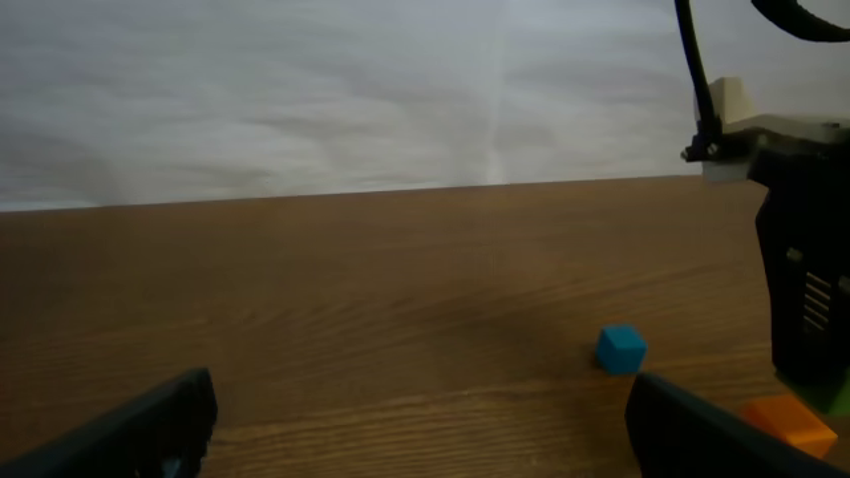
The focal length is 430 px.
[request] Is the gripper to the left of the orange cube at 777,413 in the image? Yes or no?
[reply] yes
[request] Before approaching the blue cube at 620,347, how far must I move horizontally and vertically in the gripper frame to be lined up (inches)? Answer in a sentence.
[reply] In the gripper's own frame, pointing the fingers straight at the blue cube at 620,347 calls for a shift of 5.8in to the right and 6.0in down.
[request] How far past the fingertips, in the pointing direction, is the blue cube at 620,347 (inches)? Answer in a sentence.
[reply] Ignoring sideways offset, the blue cube at 620,347 is ahead of the fingertips along the gripper's pointing direction by 8.0in.
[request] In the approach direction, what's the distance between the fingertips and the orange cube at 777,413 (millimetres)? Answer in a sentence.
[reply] The forward distance from the fingertips along the gripper's pointing direction to the orange cube at 777,413 is 102mm.
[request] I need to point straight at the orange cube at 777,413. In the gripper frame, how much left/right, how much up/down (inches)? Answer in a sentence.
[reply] To line the gripper up with the orange cube at 777,413 in its own frame, it should move 7.3in to the right and 4.3in down.
